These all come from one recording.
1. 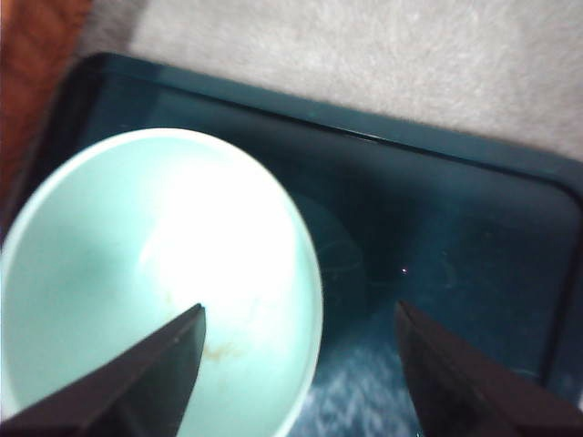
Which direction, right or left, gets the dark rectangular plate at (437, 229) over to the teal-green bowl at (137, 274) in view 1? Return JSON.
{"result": "left"}
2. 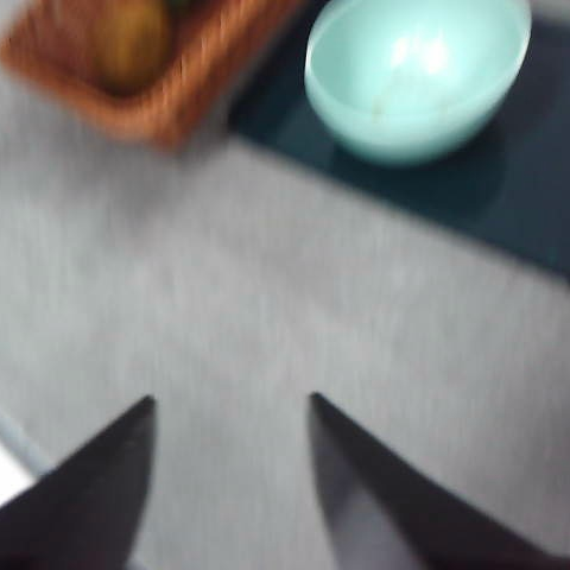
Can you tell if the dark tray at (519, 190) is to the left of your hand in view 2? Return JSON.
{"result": false}
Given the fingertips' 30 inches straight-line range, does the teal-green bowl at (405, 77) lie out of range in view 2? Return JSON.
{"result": false}
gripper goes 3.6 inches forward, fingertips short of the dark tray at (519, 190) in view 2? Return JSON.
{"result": true}
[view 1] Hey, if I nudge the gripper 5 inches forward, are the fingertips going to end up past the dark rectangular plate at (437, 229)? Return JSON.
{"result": true}
